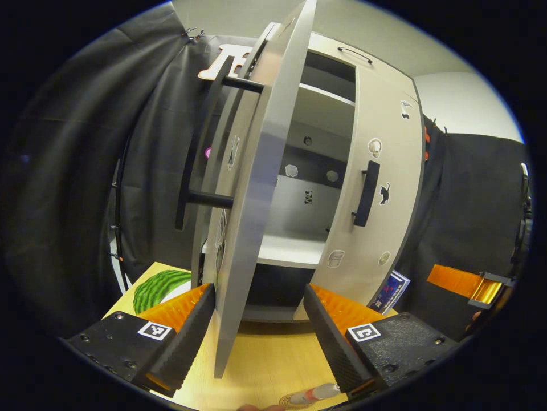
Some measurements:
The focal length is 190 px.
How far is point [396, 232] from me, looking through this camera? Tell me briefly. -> Point [396, 232] is at a depth of 14.8 inches.
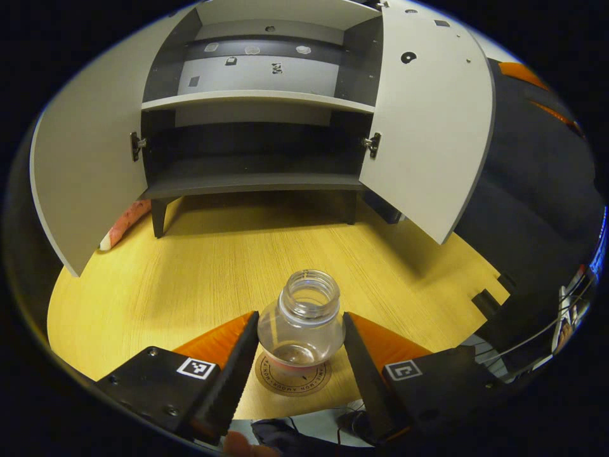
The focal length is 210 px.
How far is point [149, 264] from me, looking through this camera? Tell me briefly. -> Point [149, 264] is at a depth of 12.4 inches.
